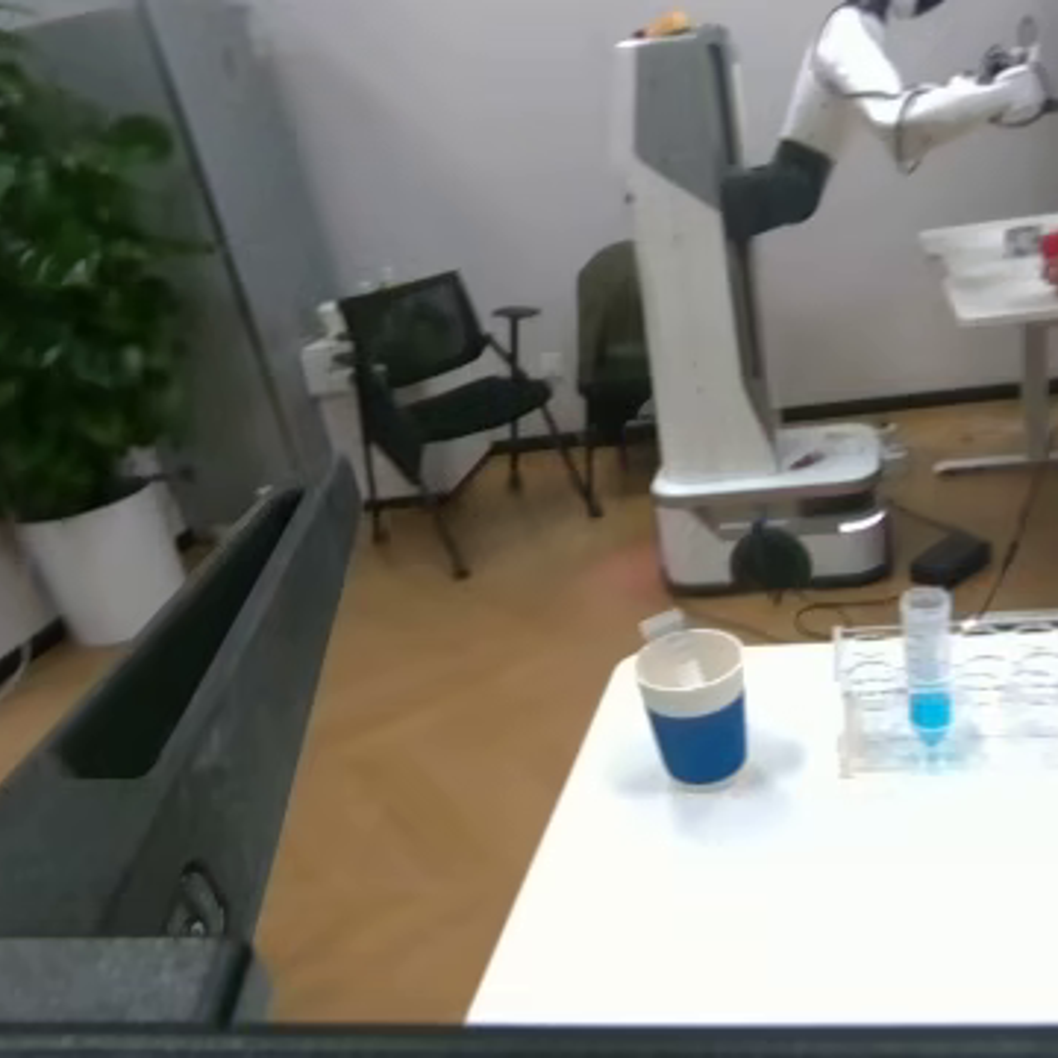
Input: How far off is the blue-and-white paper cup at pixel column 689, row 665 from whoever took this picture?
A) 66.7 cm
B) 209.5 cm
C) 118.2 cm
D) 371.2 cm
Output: A)
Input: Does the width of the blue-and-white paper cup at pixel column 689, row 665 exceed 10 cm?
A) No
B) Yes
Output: A)
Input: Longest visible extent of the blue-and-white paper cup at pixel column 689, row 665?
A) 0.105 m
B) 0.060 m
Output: A)
